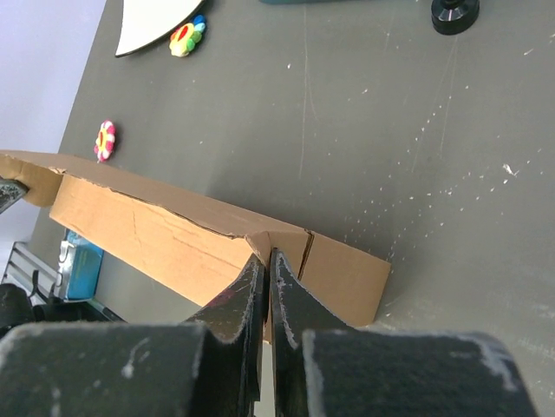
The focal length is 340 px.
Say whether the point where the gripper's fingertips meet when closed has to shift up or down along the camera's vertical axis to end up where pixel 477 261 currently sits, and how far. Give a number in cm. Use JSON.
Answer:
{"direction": "down", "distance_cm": 2.2}

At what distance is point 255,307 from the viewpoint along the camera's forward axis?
0.285 ft

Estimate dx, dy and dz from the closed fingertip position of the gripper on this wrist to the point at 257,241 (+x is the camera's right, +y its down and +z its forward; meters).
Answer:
(-0.005, -0.007, -0.002)

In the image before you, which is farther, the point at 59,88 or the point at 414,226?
the point at 59,88

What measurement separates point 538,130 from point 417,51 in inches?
5.38

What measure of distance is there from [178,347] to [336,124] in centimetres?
36.9

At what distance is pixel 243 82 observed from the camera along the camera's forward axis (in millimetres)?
462

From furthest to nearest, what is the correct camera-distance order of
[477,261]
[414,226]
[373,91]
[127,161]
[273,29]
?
[127,161], [273,29], [373,91], [414,226], [477,261]

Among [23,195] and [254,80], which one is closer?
[23,195]

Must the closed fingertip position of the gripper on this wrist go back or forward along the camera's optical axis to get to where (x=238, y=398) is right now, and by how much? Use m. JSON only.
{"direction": "back", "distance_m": 0.091}

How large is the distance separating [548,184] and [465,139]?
74 millimetres

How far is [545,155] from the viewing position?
0.899 feet

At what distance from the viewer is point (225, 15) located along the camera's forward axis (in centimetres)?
50.2

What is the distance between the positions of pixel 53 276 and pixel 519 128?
0.730 metres

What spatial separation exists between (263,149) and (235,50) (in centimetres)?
16.6

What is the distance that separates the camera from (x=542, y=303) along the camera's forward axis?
26.0 centimetres

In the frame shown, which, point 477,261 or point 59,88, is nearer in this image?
point 477,261

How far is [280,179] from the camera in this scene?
0.403 metres

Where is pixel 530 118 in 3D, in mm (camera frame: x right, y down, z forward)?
(213, -78, 283)

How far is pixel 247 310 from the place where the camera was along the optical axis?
0.086 metres

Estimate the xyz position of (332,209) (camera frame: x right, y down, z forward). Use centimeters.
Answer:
(5.9, -0.2, 36.3)

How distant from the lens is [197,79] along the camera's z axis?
512mm

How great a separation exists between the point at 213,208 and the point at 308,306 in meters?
0.131

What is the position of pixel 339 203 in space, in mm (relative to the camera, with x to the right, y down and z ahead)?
(66, -8, 360)

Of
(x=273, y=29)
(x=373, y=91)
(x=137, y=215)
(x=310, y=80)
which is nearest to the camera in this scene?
(x=137, y=215)

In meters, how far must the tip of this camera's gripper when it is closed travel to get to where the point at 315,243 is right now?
0.045

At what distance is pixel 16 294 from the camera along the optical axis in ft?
1.535
